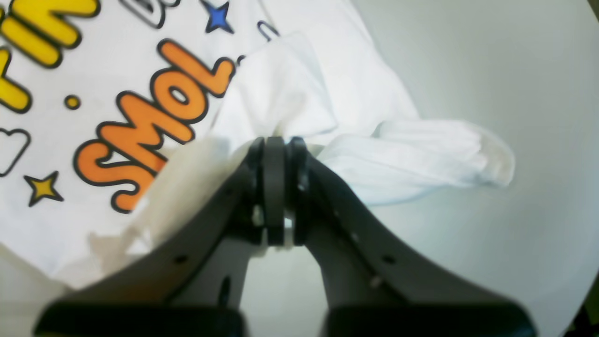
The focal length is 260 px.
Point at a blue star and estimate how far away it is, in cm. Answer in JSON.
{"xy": [217, 22], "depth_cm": 19.9}
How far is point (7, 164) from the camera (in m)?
0.18
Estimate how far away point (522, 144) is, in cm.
28.5
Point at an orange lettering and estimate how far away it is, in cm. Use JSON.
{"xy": [134, 136], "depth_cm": 19.4}
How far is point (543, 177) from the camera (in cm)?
29.7
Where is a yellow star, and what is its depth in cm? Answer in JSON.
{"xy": [42, 185], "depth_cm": 18.3}
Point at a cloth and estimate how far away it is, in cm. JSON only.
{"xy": [213, 82], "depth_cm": 20.3}
